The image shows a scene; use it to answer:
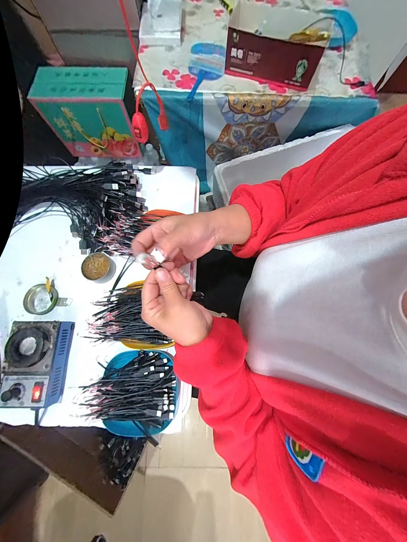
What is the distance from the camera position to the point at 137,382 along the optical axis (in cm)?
34.1

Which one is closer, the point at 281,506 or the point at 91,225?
the point at 281,506

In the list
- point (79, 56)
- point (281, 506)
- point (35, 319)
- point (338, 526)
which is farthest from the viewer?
point (79, 56)

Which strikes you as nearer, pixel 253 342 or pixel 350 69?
pixel 253 342

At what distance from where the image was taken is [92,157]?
0.84 m

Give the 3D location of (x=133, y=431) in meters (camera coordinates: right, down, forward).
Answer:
(-0.122, 0.279, 0.323)

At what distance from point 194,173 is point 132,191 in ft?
0.55

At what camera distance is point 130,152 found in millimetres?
815

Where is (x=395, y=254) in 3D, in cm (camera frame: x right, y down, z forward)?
(16.2, -1.4, 15.7)

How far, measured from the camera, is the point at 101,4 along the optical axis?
19.74 inches

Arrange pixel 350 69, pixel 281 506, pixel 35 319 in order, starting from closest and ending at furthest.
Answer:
1. pixel 281 506
2. pixel 35 319
3. pixel 350 69

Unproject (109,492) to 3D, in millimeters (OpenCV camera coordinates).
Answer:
(-283, 666, 559)

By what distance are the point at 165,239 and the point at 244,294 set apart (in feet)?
0.69

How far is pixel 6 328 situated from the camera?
403mm

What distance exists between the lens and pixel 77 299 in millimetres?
414

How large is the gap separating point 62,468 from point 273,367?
0.77m

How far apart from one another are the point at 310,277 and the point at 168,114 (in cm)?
67.0

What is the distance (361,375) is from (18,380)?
1.684 ft

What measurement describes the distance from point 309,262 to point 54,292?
1.643 feet

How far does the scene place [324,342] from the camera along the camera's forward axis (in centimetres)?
18.7

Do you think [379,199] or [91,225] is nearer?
[379,199]

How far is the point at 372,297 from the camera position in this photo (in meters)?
0.16

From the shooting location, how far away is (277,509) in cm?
19.9
